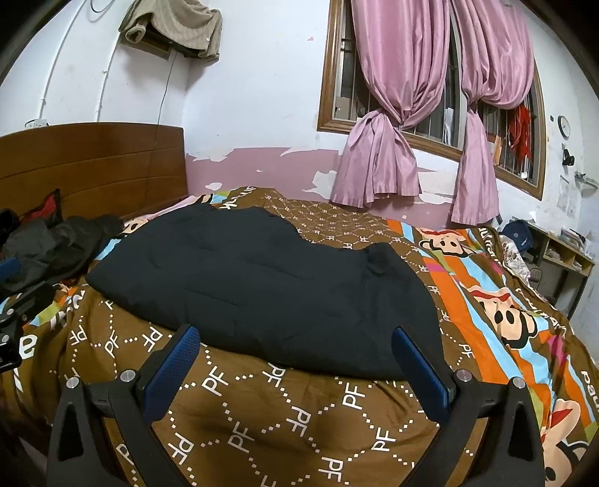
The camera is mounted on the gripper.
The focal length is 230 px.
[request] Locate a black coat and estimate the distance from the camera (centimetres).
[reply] column 261, row 284, 26.4 cm
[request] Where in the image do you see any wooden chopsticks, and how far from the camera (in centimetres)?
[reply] no wooden chopsticks in view
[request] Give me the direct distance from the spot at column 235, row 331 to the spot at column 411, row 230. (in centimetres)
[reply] 103.1
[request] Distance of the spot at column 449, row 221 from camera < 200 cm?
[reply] yep
